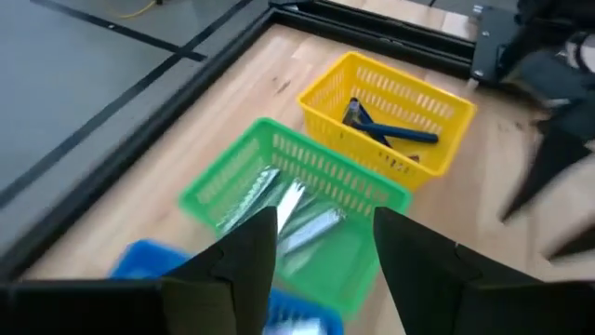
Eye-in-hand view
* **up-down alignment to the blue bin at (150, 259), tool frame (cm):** down: 7
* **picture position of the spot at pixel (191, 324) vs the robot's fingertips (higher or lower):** lower
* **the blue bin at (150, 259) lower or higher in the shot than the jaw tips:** lower
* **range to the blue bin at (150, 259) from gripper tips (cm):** 15
